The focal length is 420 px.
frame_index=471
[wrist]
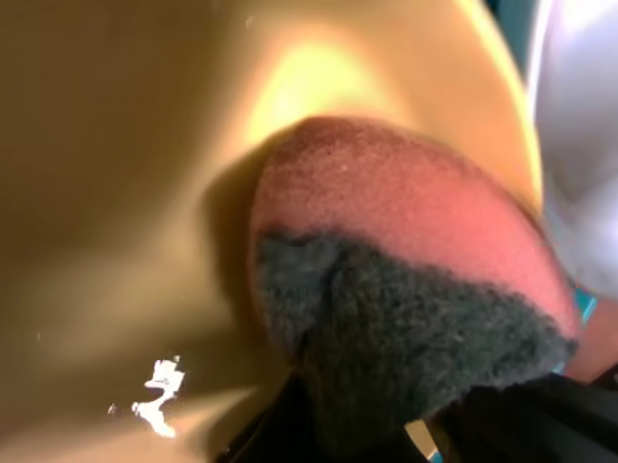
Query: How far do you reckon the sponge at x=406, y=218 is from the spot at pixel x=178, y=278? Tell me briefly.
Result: Approximately 50 mm.
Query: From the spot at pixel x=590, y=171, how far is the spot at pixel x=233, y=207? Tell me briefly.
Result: About 102 mm apart.
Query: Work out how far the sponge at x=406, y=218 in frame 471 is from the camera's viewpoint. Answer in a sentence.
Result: I'd estimate 77 mm.
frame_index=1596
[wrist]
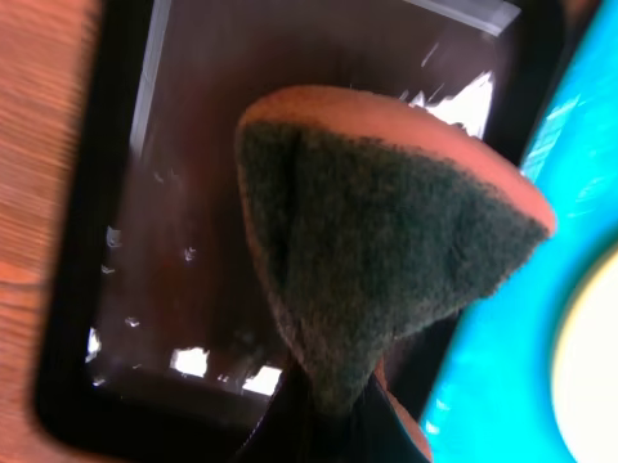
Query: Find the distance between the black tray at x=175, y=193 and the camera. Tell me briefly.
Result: About 218 mm.
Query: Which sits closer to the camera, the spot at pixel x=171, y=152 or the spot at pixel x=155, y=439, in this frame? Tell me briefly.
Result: The spot at pixel x=171, y=152.
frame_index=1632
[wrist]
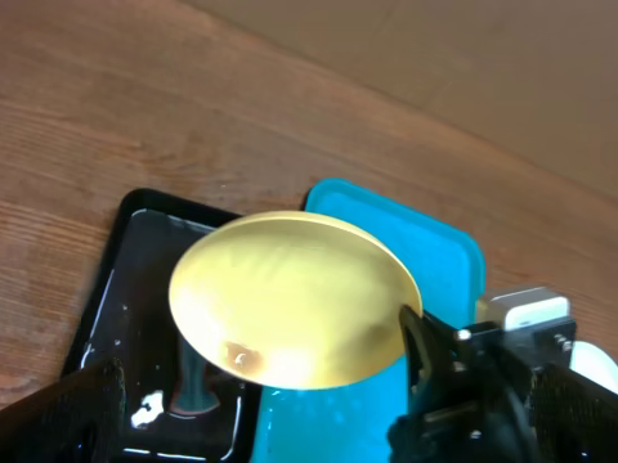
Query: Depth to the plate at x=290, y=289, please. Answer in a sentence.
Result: Its depth is about 308 mm.
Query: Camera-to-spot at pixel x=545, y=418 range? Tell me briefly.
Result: Maybe 87 mm.
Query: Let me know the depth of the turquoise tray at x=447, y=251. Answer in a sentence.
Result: I'd estimate 643 mm.
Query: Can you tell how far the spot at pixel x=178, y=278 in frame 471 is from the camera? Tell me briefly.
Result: 92 mm from the camera.
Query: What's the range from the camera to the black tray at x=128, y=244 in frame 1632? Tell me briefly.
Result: Looks like 473 mm.
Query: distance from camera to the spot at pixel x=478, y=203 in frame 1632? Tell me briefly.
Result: About 714 mm.
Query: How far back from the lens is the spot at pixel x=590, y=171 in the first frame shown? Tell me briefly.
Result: 116 mm from the camera.
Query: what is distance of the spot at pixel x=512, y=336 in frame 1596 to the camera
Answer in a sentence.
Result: It's roughly 224 mm from the lens.
